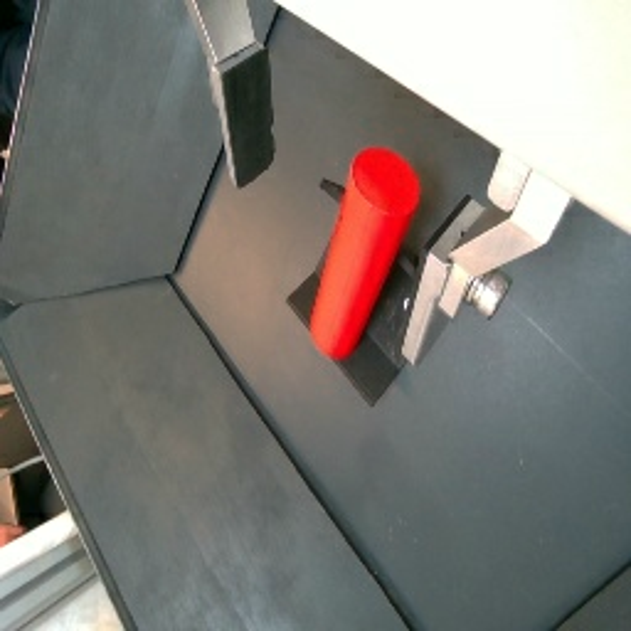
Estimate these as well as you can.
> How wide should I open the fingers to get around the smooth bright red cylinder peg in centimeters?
4.8
